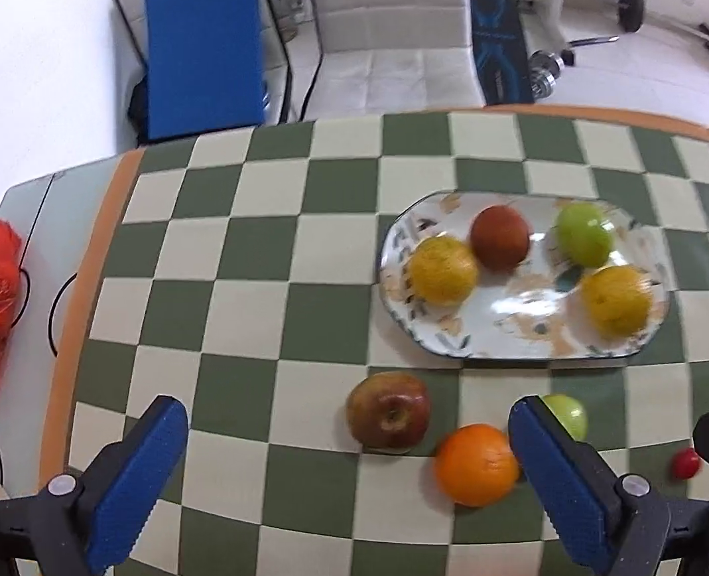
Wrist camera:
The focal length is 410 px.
Query: How far is pixel x=580, y=378 from where the picture was taken, in inches?
Result: about 12.4 inches
Query: How far is pixel x=258, y=485 from where the picture was taken, in inches?
Result: about 12.5 inches
Query: How far is pixel x=140, y=358 from where the picture was taken, in inches?
Result: about 14.9 inches
Query: How far is pixel x=601, y=123 from where the picture was taken, in inches?
Result: about 16.4 inches
Query: How far is pixel x=631, y=213 from where the picture was taken, in inches?
Result: about 14.5 inches
